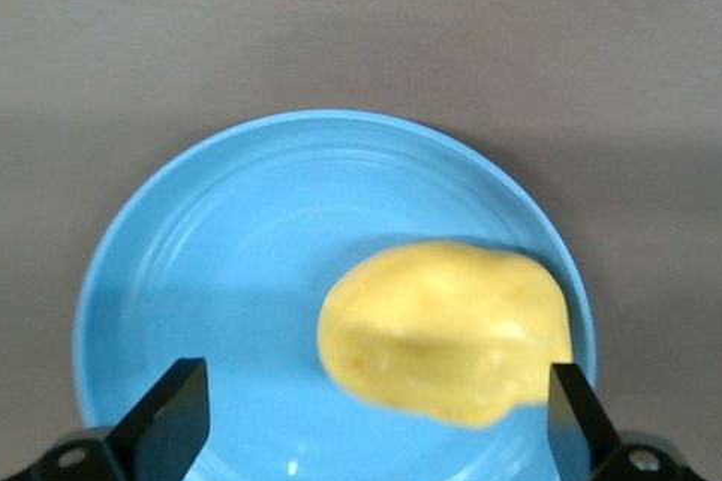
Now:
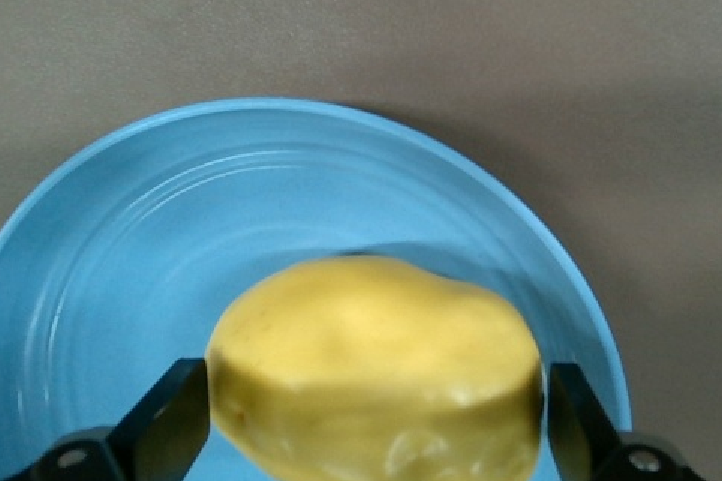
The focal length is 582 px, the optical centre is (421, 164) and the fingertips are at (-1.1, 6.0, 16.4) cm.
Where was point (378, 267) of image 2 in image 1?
[445, 247]
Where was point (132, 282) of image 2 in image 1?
[224, 238]
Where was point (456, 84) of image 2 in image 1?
[495, 118]
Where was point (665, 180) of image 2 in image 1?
[636, 207]
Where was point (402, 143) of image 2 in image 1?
[456, 155]
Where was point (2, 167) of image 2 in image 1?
[132, 135]
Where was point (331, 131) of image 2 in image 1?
[402, 141]
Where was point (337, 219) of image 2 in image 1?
[395, 207]
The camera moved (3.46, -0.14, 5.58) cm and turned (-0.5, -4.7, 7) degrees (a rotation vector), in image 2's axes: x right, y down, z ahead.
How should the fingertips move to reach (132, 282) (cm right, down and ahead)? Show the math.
Match in image 1: (224, 238)
Lens distortion: small
With the camera's turn undone = (224, 238) rotated by (0.5, 4.7, -7) degrees = (286, 251)
Shift in x = 286 − 132 = 154 px
Pixels from centre = 286 − 421 = -135 px
Depth = (focal length × move right − pixels from centre × move ahead) ÷ shift = (582 × 3.46 − (-135) × 5.58) ÷ 154 = (2013.72 − (-753.3)) ÷ 154 = 2767.02 ÷ 154 = 18.0 cm
Right of the camera = (x − centre x) × depth ÷ focal length = (132 − 421) × 18.0 ÷ 582 = -8.9 cm
Down from the camera = (y − centre y) × depth ÷ focal length = (282 − 164) × 18.0 ÷ 582 = 3.6 cm
Offset = (right, down, depth) − fingertips = (-8.9, 3.6, 18.0) − (-1.1, 6.0, 16.4) = (-7.8, -2.4, 1.6) cm
If I closed now, would that point be between the fingertips? no
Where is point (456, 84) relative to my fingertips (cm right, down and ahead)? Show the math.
Match in image 1: (495, 118)
Lens distortion: small
With the camera's turn undone = (495, 118) rotated by (0.5, 4.7, -7) degrees = (537, 100)
Shift in x = 537 − 456 = 81 px
Pixels from centre = 537 − 421 = 116 px
Depth = (focal length × move right − pixels from centre × move ahead) ÷ shift = (582 × 3.46 − 116 × 5.58) ÷ 81 = (2013.72 − 647.28) ÷ 81 = 1366.44 ÷ 81 = 16.9 cm
Right of the camera = (x − centre x) × depth ÷ focal length = (456 − 421) × 16.9 ÷ 582 = 1.0 cm
Down from the camera = (y − centre y) × depth ÷ focal length = (84 − 164) × 16.9 ÷ 582 = -2.3 cm
Offset = (right, down, depth) − fingertips = (1.0, -2.3, 16.9) − (-1.1, 6.0, 16.4) = (2.1, -8.3, 0.5) cm
If I closed now, would that point be between the fingertips? no
